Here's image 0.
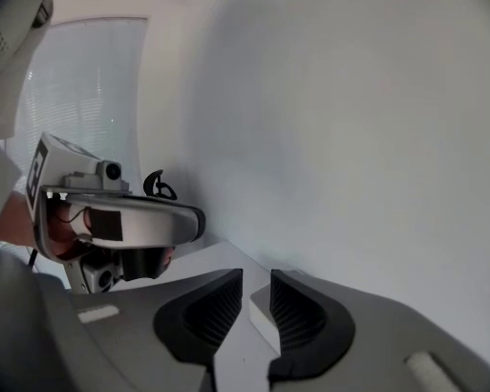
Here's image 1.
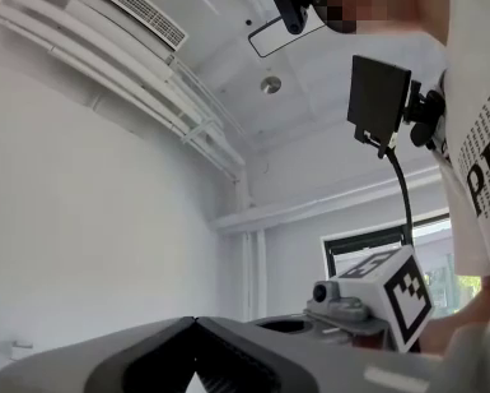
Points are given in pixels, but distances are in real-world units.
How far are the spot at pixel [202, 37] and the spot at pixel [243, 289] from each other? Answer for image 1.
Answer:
2760 mm
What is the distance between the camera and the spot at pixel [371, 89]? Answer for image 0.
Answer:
128 mm
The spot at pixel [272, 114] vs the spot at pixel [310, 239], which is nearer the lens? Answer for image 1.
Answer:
The spot at pixel [310, 239]
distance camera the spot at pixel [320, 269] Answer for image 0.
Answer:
248 mm
